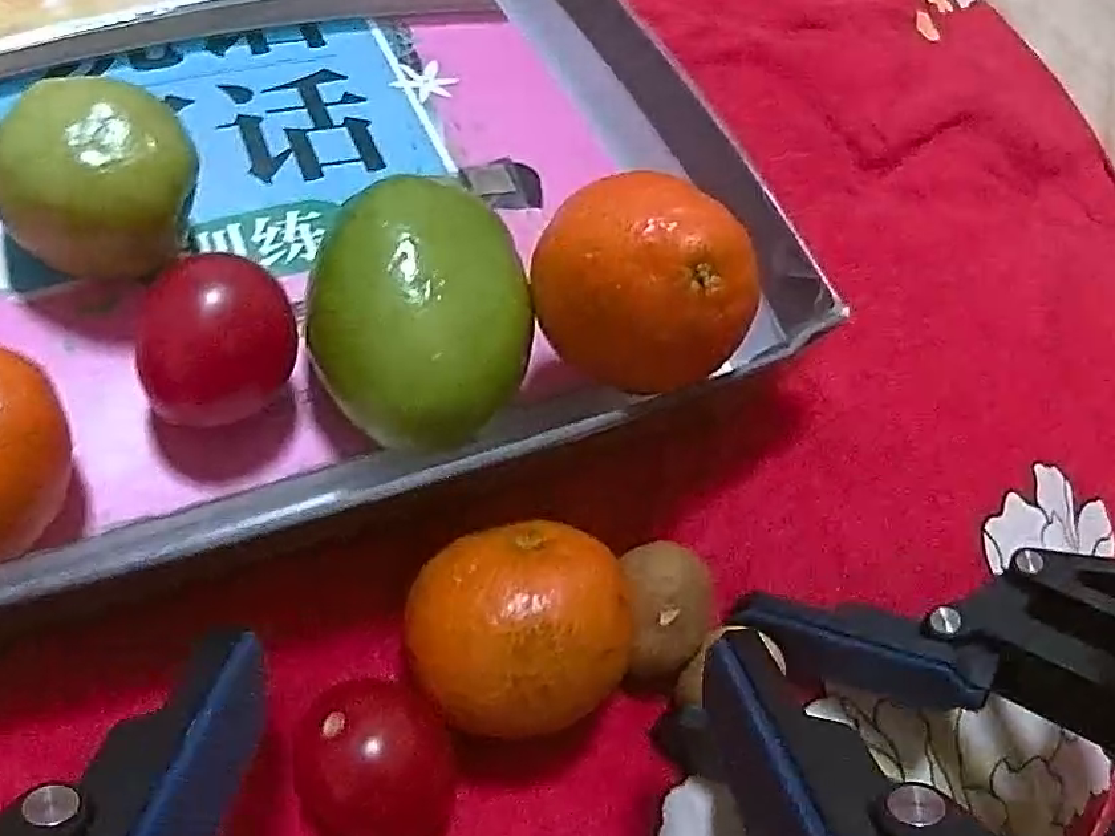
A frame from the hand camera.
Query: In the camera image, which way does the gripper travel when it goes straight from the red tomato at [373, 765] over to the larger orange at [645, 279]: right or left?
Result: Right
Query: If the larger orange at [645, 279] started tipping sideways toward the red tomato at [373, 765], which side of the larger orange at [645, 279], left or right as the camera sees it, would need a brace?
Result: Left
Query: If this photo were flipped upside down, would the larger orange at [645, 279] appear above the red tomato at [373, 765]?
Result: No
